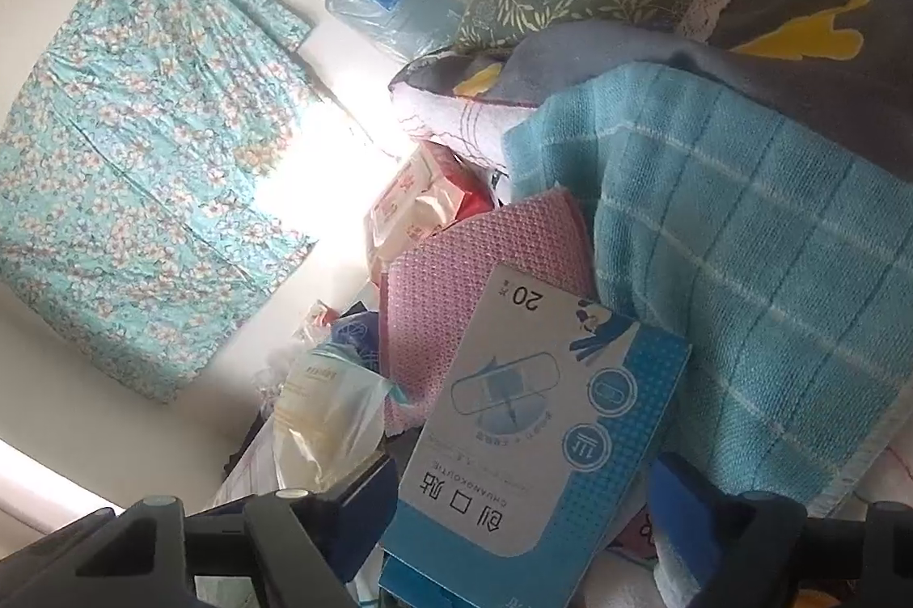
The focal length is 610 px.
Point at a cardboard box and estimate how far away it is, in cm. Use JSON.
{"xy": [538, 434], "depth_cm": 19.7}
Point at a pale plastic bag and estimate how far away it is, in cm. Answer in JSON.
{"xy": [327, 430], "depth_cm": 26.3}
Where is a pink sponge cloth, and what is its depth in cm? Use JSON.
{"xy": [434, 284], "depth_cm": 27.7}
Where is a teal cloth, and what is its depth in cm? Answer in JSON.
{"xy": [111, 204], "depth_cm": 166.7}
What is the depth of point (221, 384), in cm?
205.3
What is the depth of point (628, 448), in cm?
18.9
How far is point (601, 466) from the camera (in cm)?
19.0
